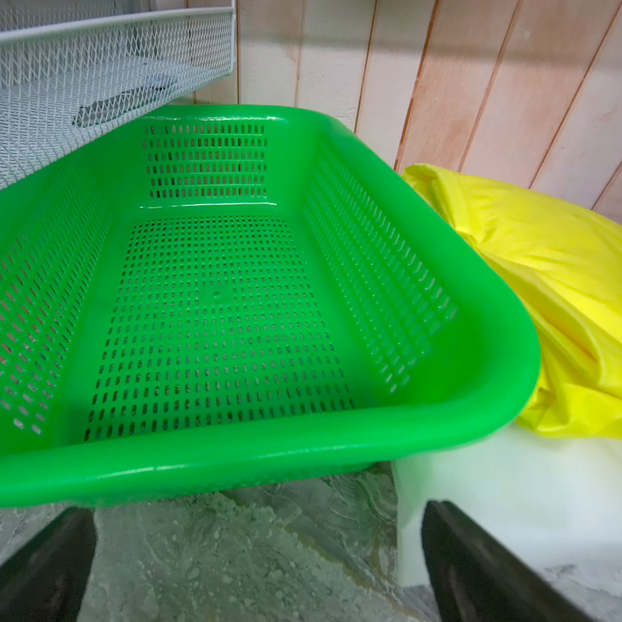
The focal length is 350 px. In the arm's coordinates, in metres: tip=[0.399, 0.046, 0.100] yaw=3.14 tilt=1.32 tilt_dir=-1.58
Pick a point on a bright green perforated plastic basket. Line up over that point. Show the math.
Bright green perforated plastic basket: pixel (227, 318)
Where the gripper would land: (260, 597)
Offset right in the image ~ -0.025 m
Offset up in the image ~ 0.165 m
Image right, in the arm's axes = (cos(yaw), sin(yaw)) = (cos(3.14), sin(3.14)) = (-1.000, 0.002)
Image up, in the arm's axes = (-sin(yaw), cos(yaw)) = (-0.002, -1.000)
Move = offset right * image right + offset up * image up = -0.025 * (-1.000, 0.002) + 0.165 * (-0.002, -1.000) = (0.025, -0.165) m
Goal = tip + move = (0.399, 0.046) + (0.025, -0.165) = (0.424, -0.119) m
Length of the move = sqrt(0.025**2 + (-0.165)**2) = 0.167 m
Lined up already (within 0.02 m)? 0.167 >= 0.02, so no
